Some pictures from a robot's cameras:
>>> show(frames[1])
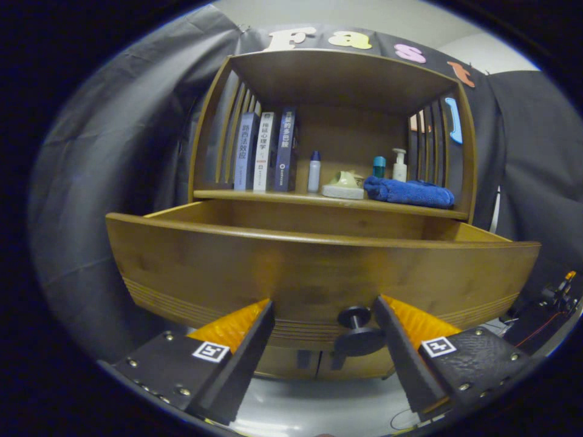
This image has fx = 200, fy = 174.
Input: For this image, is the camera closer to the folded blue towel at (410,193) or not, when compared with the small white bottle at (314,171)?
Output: yes
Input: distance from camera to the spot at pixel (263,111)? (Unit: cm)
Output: 63cm
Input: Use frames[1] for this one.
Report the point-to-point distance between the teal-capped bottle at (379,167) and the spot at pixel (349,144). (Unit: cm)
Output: 16cm
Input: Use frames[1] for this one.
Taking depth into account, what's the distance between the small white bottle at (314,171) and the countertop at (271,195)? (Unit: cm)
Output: 27cm
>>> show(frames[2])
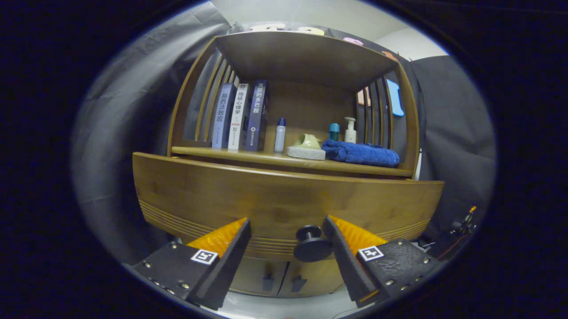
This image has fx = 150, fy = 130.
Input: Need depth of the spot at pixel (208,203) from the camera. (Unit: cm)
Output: 14cm
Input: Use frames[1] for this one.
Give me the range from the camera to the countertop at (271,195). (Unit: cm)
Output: 32cm
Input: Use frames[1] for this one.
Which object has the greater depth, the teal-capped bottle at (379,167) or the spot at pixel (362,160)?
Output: the spot at pixel (362,160)
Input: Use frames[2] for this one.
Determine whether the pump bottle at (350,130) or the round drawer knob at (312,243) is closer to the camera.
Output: the round drawer knob
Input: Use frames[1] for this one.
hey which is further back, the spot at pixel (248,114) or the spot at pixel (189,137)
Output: the spot at pixel (189,137)
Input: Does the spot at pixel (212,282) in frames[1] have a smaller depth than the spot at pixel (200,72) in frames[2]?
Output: yes
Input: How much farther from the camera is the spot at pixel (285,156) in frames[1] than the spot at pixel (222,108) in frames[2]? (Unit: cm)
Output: 10cm
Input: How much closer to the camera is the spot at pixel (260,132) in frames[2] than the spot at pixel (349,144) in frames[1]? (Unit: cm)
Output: 17cm
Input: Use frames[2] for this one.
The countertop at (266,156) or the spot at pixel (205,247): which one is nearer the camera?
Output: the spot at pixel (205,247)
